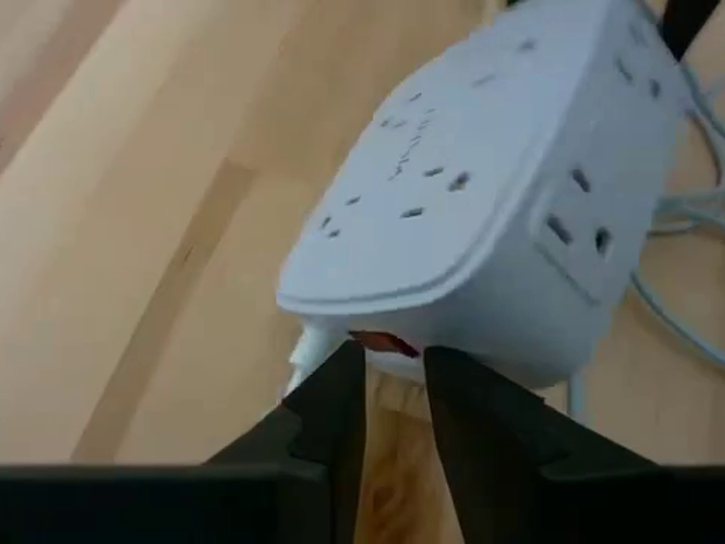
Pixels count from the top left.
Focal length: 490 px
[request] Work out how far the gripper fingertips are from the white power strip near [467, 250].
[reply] roughly 3.2 centimeters
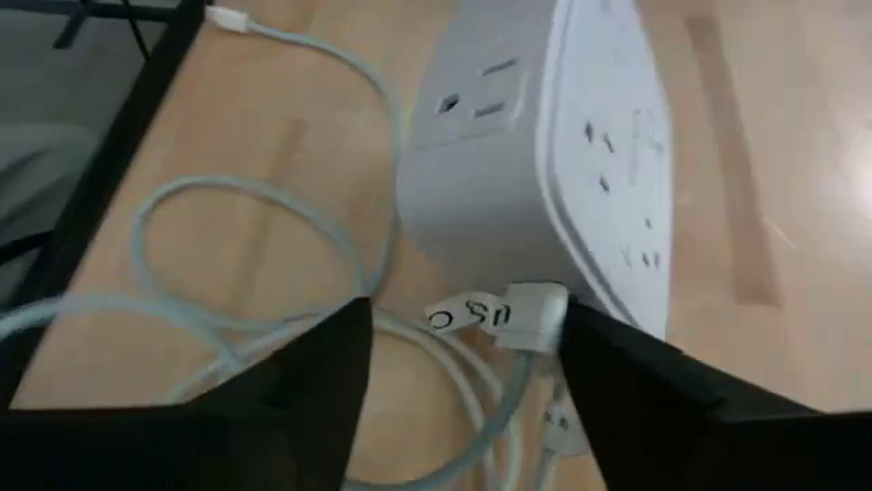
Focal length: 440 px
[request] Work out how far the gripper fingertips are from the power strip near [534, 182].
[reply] roughly 3.9 centimeters
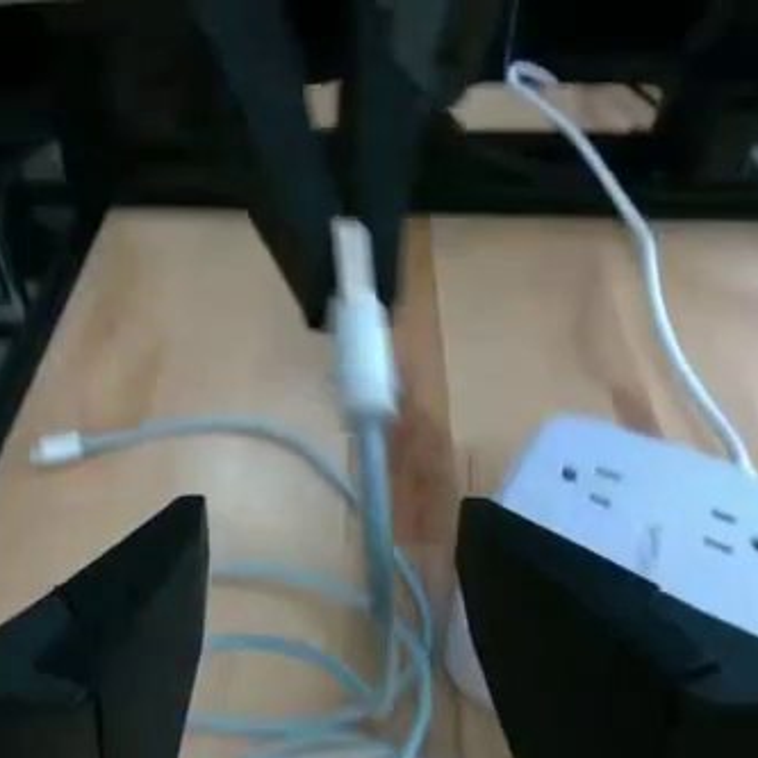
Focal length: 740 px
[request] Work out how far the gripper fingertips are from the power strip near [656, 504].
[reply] roughly 18.5 centimeters
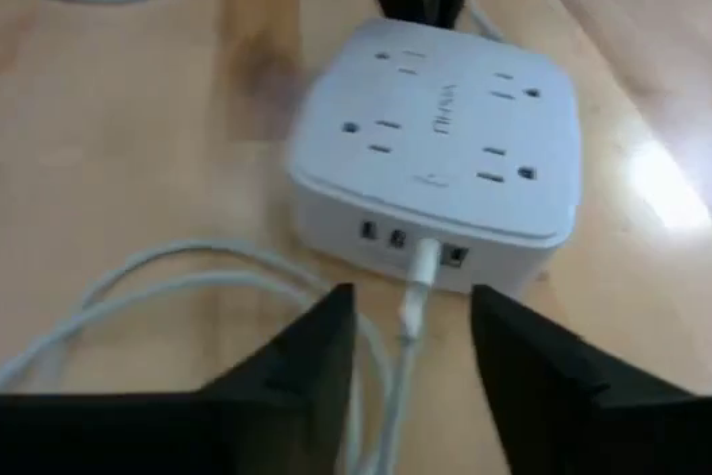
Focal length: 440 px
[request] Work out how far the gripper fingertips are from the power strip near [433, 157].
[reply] roughly 5.4 centimeters
